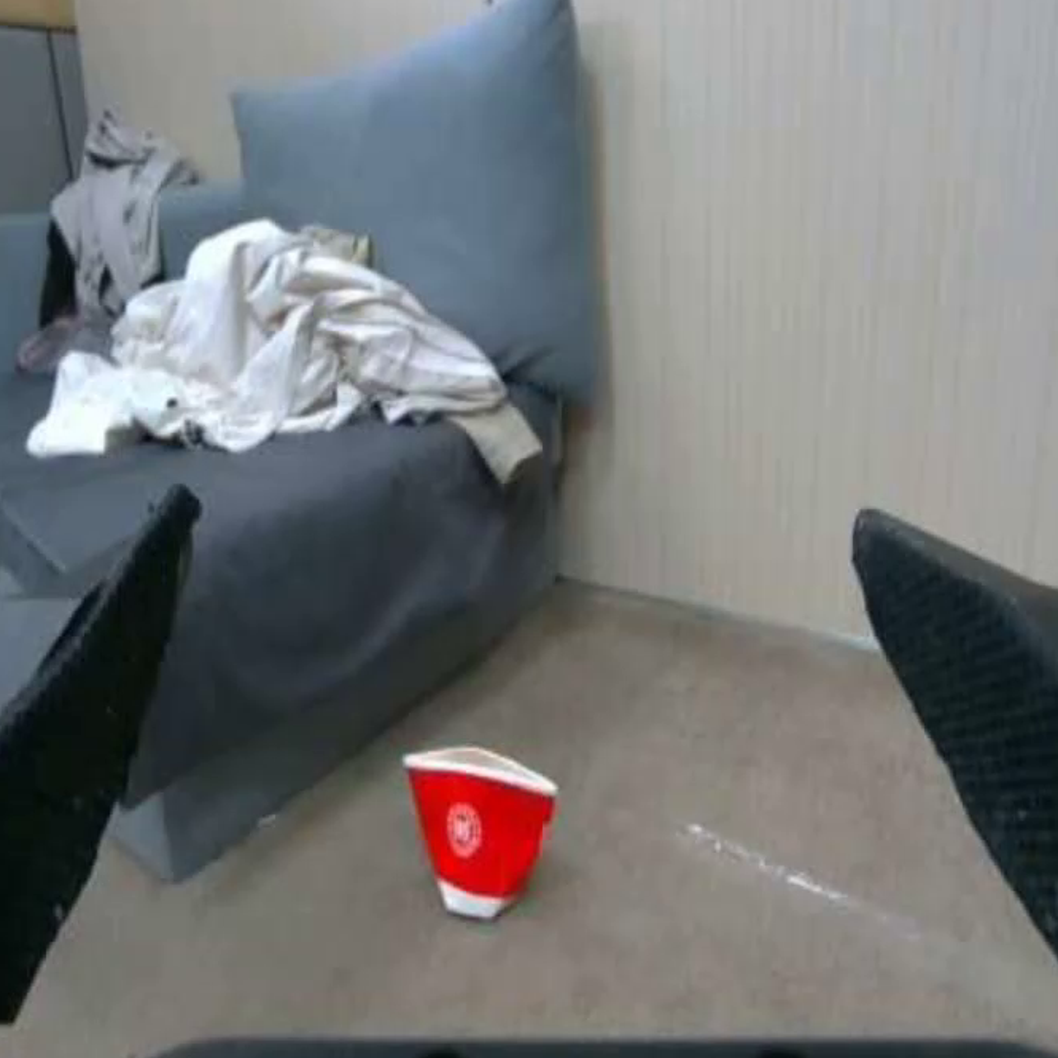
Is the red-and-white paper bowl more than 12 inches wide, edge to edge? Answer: no
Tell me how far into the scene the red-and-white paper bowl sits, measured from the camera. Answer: roughly 28.0 inches
